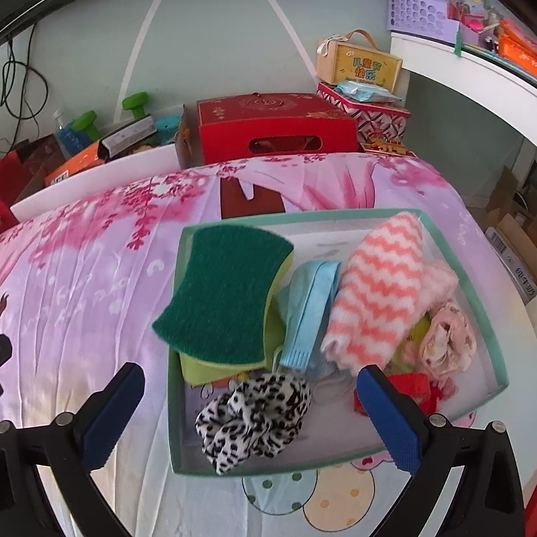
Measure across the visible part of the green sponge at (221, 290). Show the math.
Real size ≈ 11.5 cm
Edges: (212, 381), (229, 224)
Size in pixels = sqrt((229 - 212)^2 + (381 - 224)^2) = 158 px
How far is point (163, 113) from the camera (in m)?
0.551
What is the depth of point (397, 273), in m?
0.167
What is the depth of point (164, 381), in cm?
20.0
